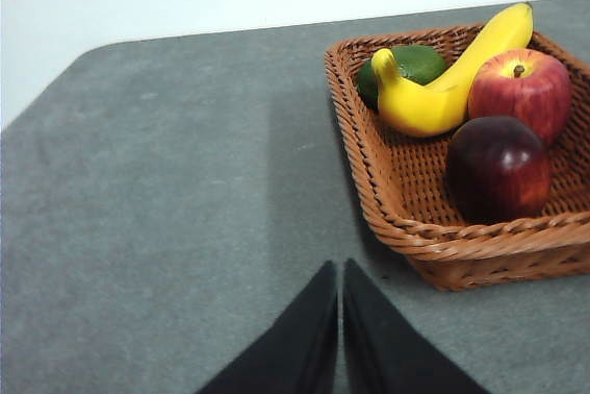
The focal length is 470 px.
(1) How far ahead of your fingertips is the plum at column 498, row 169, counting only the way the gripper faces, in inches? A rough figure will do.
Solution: Close to 6 in.
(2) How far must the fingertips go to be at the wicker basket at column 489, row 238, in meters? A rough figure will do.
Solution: My estimate: 0.11 m.
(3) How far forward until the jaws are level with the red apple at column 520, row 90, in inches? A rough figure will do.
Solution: 8 in in the pointing direction.
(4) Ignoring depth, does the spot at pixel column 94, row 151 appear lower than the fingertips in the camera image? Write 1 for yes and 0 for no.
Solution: 0.
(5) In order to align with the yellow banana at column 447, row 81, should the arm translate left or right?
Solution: That's right.
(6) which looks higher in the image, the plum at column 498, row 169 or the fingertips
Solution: The plum at column 498, row 169 is higher in the image.
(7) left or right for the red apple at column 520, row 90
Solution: Right for the red apple at column 520, row 90.
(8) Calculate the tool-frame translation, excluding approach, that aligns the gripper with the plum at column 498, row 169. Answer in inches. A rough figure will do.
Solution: You'd move 3 in right and 1 in down.
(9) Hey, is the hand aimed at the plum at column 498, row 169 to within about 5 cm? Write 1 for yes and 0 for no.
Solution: 0
